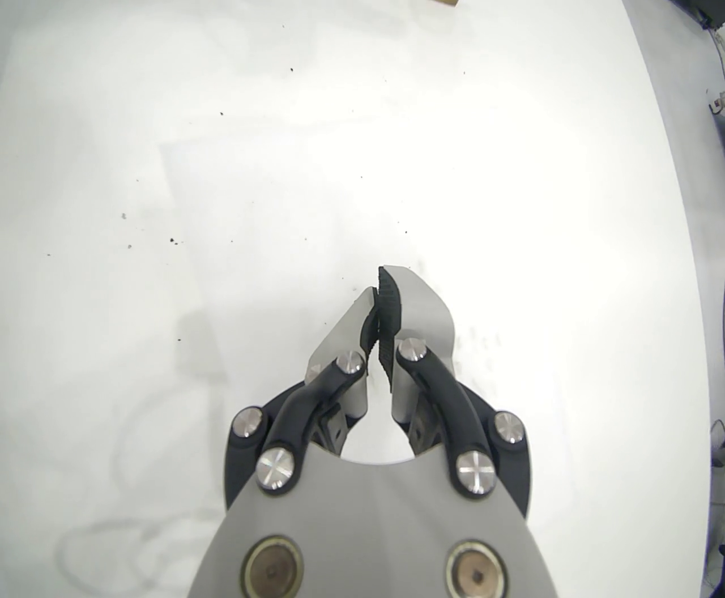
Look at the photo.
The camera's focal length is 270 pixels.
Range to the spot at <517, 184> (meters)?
About 0.206 m.
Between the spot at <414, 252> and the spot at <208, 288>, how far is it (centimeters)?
About 12.6 cm.
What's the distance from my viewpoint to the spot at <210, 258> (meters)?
About 0.151 m.
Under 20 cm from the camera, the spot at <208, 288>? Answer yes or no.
Yes.
